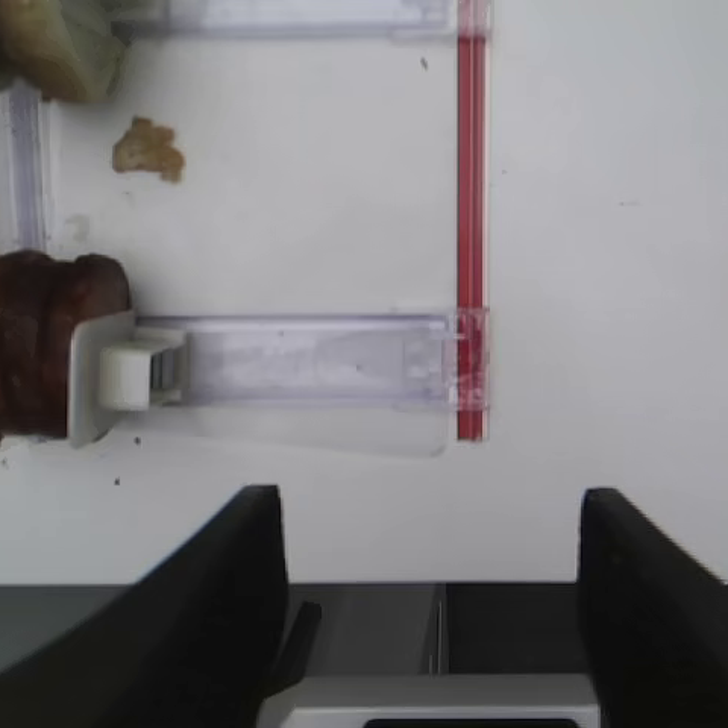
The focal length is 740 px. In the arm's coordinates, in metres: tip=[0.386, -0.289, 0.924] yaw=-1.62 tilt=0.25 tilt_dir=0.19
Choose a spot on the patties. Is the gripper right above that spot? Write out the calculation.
Patties: pixel (18, 373)
Where the gripper would land: (455, 369)
Gap right in the picture: about -0.131 m
Gap up in the picture: about 0.007 m
Picture right, in the arm's axes = (cos(yaw), sin(yaw)) = (cos(-1.62), sin(-1.62)) = (-0.049, -0.999)
Picture up, in the arm's axes = (-sin(yaw), cos(yaw)) = (0.999, -0.049)
Move = gap right * picture right + gap up * picture up = -0.131 * (-0.049, -0.999) + 0.007 * (0.999, -0.049) = (0.013, 0.131) m
Target = tip + move = (0.386, -0.289) + (0.013, 0.131) = (0.399, -0.158) m
Distance to move = sqrt(0.013^2 + 0.131^2) = 0.132 m
Lined up (within 0.02 m)? 0.132 >= 0.02, so no
